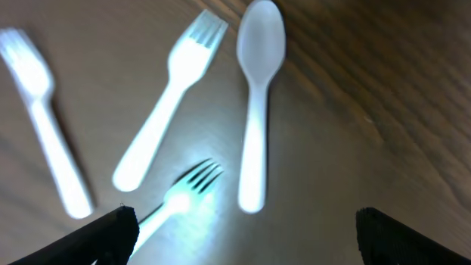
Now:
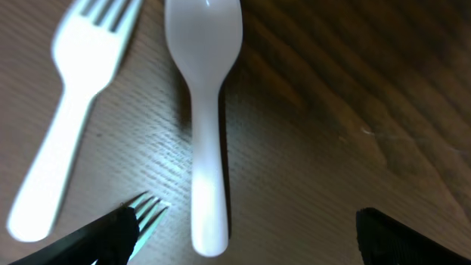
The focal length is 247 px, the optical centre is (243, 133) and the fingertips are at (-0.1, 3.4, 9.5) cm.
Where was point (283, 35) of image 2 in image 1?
[310, 52]
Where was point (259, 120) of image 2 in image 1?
[293, 109]
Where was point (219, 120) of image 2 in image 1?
[267, 107]
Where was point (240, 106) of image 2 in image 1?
[280, 99]
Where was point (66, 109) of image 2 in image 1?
[168, 96]
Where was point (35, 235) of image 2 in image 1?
[129, 187]
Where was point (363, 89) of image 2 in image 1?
[364, 89]
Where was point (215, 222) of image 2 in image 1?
[256, 185]
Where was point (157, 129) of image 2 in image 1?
[223, 113]
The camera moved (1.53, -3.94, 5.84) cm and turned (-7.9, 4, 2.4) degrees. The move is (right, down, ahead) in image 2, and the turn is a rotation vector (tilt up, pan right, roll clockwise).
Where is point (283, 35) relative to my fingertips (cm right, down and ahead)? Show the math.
Same point in image 1: (310, 52)
Lens distortion: small
Corrected for the turn = (310, 52) rotated by (7.9, -4, -2.4) degrees = (291, 11)
Disparity in y = 11 - 35 = -24 px
Pixels from centre = 11 - 133 = -122 px
Depth = (focal length * move down - pixels from centre * move ahead) / disparity = (247 * (-3.94) - (-122) * 5.84) / (-24) = (-973.18 - (-712.48)) / (-24) = -260.7 / (-24) = 10.9 cm
Right of the camera = (x - centre x) * depth / focal length = (283 - 243) * 10.9 / 247 = 1.8 cm
Down from the camera = (y - centre y) * depth / focal length = (35 - 133) * 10.9 / 247 = -4.3 cm
Offset = (right, down, depth) - fingertips = (1.8, -4.3, 10.9) - (-0.1, 3.4, 9.5) = (1.9, -7.7, 1.4) cm
Between the fingers? no
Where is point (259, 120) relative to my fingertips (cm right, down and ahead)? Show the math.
Same point in image 1: (293, 109)
Lens distortion: small
Corrected for the turn = (293, 109) rotated by (7.9, -4, -2.4) degrees = (274, 73)
Disparity in y = 73 - 120 = -47 px
Pixels from centre = 73 - 133 = -60 px
Depth = (focal length * move down - pixels from centre * move ahead) / disparity = (247 * (-3.94) - (-60) * 5.84) / (-47) = (-973.18 - (-350.4)) / (-47) = -622.78 / (-47) = 13.3 cm
Right of the camera = (x - centre x) * depth / focal length = (259 - 243) * 13.3 / 247 = 0.9 cm
Down from the camera = (y - centre y) * depth / focal length = (120 - 133) * 13.3 / 247 = -0.7 cm
Offset = (right, down, depth) - fingertips = (0.9, -0.7, 13.3) - (-0.1, 3.4, 9.5) = (1.0, -4.1, 3.8) cm
Between the fingers? no
